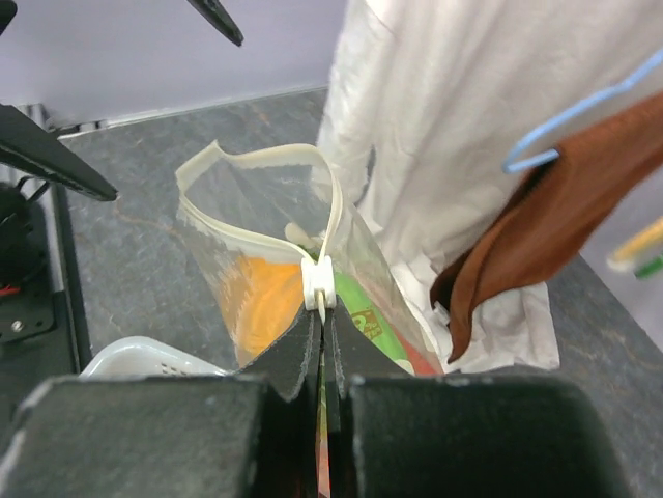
1. Any white slider in view?
yep
2. Based on this photo, what's the distance between the surface at x=574, y=245 and the surface at x=628, y=30 in metres?
0.251 m
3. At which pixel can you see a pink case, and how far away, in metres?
no pink case in view
